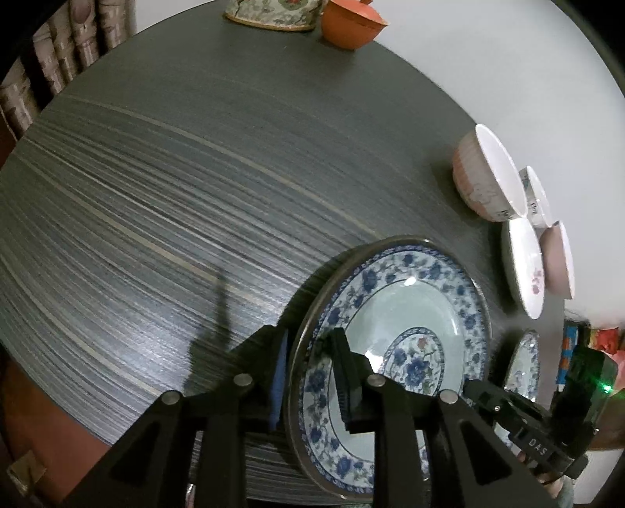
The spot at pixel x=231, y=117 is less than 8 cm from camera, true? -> no
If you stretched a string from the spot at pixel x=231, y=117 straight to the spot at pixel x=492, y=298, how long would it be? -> 32.1 cm
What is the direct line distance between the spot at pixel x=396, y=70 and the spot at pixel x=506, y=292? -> 35.1 cm
